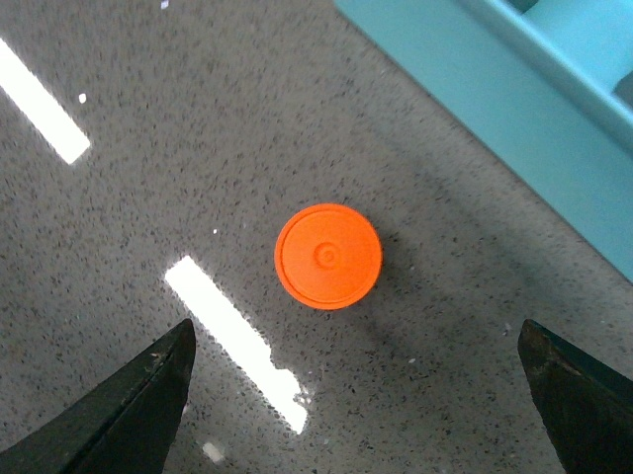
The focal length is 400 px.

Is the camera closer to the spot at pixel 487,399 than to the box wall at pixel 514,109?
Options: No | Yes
No
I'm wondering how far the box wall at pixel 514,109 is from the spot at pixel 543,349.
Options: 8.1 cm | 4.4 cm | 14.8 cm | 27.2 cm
14.8 cm
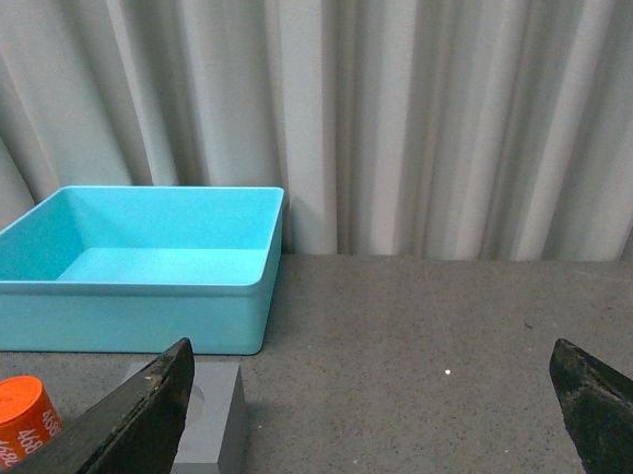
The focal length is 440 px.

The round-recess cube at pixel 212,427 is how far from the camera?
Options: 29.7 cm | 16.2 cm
29.7 cm
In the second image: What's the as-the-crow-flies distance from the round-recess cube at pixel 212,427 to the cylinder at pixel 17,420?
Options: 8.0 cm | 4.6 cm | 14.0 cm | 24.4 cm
14.0 cm
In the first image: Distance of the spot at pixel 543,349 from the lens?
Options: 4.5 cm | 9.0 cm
9.0 cm
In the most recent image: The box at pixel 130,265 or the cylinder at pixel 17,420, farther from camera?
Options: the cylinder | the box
the box
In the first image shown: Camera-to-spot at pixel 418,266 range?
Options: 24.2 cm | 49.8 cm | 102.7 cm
24.2 cm
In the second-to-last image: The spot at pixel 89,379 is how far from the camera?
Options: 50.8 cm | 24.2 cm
24.2 cm
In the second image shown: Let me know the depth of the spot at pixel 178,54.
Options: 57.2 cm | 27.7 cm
57.2 cm
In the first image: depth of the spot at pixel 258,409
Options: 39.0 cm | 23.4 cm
23.4 cm
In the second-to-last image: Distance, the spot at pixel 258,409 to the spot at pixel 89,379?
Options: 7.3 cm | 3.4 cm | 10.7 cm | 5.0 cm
10.7 cm
